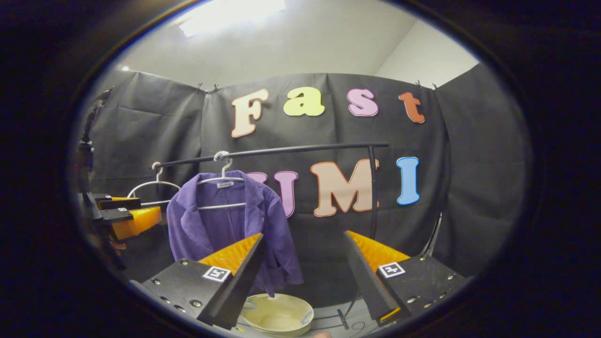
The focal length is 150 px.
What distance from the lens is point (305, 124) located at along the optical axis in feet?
2.770

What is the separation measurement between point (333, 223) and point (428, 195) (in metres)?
0.696

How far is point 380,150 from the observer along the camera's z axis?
2.606 feet

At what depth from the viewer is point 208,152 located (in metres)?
0.871

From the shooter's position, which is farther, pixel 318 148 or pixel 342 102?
pixel 342 102

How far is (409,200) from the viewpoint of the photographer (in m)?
0.743

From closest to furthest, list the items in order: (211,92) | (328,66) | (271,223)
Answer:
(271,223)
(211,92)
(328,66)

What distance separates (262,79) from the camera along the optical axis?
3.005ft

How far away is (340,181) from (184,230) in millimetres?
757

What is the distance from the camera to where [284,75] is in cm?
89.5

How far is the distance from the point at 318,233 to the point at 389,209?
1.516ft

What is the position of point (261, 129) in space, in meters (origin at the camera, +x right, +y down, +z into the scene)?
(-0.245, -0.299, 0.867)

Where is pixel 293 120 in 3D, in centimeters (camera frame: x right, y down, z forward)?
(-5.0, -35.6, 85.2)

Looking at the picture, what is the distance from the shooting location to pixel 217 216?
409 mm

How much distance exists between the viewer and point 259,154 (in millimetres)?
442

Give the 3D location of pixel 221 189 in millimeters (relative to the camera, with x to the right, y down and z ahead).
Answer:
(-254, 61, 429)

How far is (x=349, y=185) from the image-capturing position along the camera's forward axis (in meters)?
0.797

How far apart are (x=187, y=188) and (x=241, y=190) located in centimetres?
18.3

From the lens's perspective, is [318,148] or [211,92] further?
[211,92]

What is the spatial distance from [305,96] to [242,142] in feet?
1.725

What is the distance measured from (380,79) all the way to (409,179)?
0.895 m

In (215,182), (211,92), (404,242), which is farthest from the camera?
(211,92)

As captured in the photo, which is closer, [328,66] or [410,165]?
[410,165]
